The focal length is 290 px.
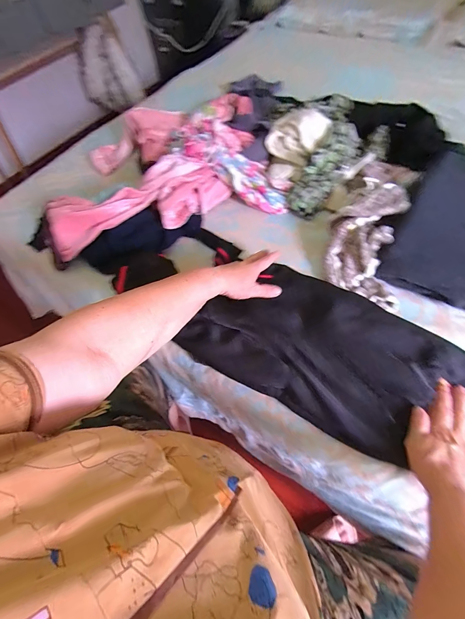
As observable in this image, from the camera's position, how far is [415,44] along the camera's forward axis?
1.132 meters

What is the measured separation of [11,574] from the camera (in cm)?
15.0

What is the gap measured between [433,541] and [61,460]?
15.49 inches

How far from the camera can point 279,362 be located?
478 mm

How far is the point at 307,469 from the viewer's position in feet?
1.784

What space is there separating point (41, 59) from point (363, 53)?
65.00 inches

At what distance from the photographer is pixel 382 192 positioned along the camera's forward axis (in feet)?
1.989

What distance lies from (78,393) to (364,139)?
838 millimetres

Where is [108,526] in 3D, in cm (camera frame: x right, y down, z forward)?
(-8.2, 14.4, 19.2)

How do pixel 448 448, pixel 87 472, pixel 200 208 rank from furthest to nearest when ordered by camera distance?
pixel 200 208, pixel 448 448, pixel 87 472

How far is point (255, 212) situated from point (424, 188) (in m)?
0.361

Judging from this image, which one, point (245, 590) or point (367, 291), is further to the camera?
point (367, 291)

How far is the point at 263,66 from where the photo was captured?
131.5cm

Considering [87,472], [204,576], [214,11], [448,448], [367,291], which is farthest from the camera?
[214,11]

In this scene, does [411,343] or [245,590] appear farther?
[411,343]

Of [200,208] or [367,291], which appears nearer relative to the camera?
[367,291]

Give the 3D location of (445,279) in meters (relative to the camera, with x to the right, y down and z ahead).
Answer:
(0.373, -0.052, 0.510)

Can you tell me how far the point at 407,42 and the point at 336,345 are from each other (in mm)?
1374

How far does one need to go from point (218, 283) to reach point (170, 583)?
0.363 m

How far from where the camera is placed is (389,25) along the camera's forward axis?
1.126 meters

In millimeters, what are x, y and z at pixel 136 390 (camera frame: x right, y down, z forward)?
(-199, 168, 605)

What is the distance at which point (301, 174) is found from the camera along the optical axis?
715 millimetres

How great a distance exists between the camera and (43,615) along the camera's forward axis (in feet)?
0.455
